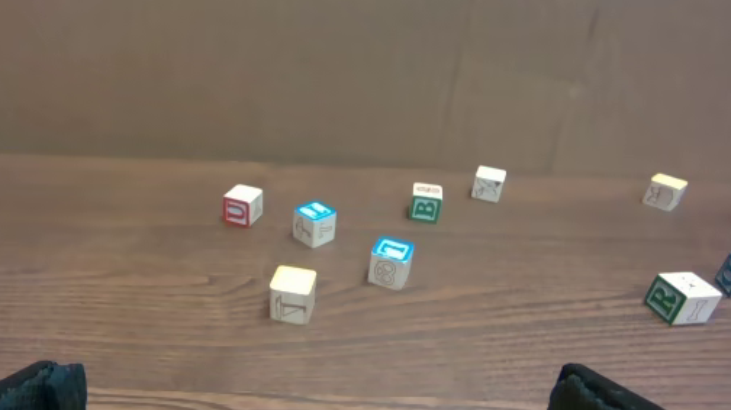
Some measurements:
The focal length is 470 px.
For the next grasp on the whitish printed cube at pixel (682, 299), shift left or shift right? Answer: right
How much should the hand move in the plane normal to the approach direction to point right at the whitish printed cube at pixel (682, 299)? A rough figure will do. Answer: 0.29 m to the right / 0.14 m down
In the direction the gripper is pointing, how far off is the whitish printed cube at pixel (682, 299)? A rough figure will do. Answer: approx. 0.23 m
